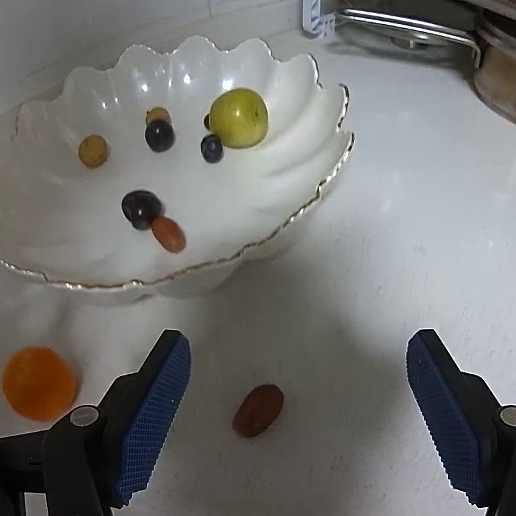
1. Hey, how wide's the green fruit?
0.048 meters.
2. Find the depth of the green fruit.
0.302 meters.
